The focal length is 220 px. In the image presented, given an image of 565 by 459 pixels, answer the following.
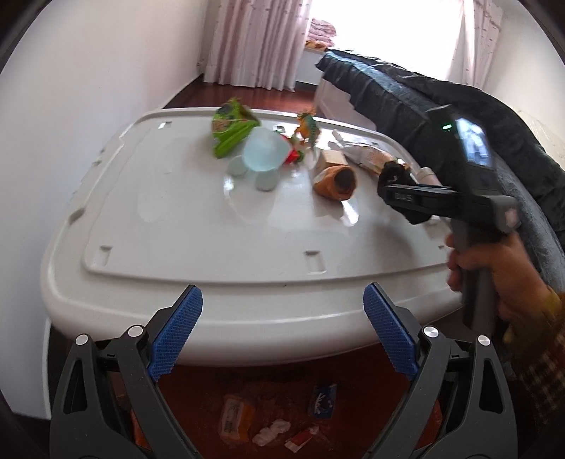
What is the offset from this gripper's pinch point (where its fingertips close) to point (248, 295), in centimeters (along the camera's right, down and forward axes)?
(-3.2, 2.3, 5.4)

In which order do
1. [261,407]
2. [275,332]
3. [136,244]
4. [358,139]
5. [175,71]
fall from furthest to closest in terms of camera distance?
[175,71]
[358,139]
[261,407]
[136,244]
[275,332]

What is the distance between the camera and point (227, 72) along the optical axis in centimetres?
146.1

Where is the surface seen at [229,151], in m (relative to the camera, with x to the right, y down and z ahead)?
(-0.084, -0.119, 0.307)

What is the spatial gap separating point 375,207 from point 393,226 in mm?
40

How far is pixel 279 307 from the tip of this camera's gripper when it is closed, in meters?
0.062

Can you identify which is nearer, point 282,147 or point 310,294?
point 310,294

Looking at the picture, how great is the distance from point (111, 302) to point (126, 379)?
0.486ft

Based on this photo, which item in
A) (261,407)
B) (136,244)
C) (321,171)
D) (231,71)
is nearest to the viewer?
(136,244)

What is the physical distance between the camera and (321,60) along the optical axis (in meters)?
1.039

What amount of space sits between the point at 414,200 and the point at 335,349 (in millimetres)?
157

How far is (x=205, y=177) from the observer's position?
27.0cm

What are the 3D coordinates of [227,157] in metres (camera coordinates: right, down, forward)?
(-0.086, -0.109, 0.306)

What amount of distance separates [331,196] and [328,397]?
412 millimetres

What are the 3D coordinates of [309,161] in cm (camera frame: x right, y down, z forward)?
(4.0, -11.2, 34.2)

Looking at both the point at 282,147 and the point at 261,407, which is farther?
the point at 261,407

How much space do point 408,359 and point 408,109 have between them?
0.618 metres

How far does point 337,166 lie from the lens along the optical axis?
28.2cm

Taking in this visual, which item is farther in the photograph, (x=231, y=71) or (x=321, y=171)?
(x=231, y=71)

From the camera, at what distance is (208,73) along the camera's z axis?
1.432 metres

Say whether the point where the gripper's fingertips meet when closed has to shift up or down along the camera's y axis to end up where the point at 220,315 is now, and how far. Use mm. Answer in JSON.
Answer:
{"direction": "down", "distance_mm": 37}

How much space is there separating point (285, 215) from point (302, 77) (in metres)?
2.019

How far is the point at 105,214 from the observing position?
0.196 metres

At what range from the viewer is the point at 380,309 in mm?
94

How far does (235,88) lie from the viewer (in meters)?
1.562

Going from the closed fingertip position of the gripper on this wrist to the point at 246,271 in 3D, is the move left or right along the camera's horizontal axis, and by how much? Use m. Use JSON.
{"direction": "left", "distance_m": 0.035}

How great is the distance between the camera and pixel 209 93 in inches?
55.47
